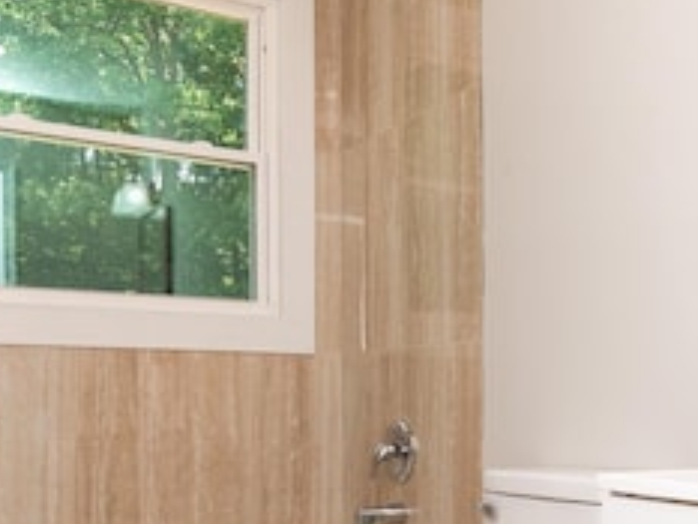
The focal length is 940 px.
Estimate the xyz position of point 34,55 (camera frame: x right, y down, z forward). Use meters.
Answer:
(-0.84, -0.55, 2.83)

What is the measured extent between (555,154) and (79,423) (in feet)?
4.87

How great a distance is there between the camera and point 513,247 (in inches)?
87.1

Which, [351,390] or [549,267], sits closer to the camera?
[549,267]

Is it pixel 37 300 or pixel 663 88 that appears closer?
pixel 663 88

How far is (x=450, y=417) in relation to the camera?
2405 millimetres

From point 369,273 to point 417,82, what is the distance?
1.96 ft

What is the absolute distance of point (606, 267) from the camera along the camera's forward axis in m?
1.89

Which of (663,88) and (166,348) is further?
(166,348)

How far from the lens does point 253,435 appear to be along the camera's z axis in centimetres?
285

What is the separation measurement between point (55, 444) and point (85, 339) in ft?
0.96

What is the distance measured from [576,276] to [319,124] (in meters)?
1.34

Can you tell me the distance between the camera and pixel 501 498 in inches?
72.7

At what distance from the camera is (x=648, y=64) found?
181 centimetres

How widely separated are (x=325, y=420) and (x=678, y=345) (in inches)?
58.6

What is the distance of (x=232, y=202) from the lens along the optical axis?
118 inches

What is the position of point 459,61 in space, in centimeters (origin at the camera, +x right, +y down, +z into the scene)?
(30, -51, 251)

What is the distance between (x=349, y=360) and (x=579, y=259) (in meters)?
1.16

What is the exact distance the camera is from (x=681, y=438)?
5.36 ft

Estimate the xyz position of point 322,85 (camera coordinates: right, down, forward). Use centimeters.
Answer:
(-7, -55, 313)

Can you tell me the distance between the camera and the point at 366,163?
300 cm
